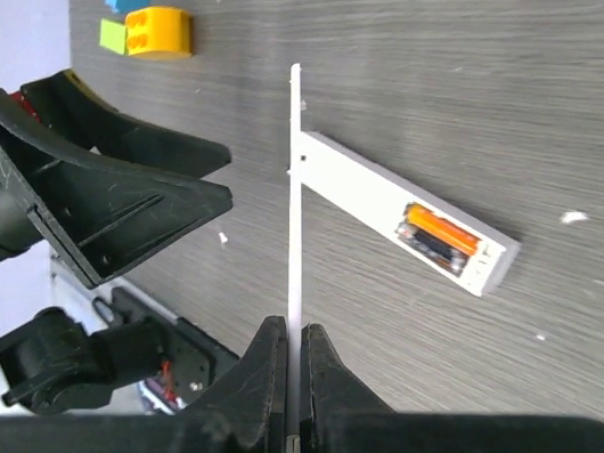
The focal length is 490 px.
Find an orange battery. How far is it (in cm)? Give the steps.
Position in the image: (439, 227)
Edges: (407, 210), (477, 248)
Apparent size = √((477 − 407)² + (248 − 210)²) = 80 px
Physical size ≈ 4.3 cm
Distance from the camera = focal length × physical size / apparent size = 490 × 4.3 / 80 = 26.3 cm
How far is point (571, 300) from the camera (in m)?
0.239
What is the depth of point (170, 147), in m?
0.333
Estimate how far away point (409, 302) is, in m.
0.305
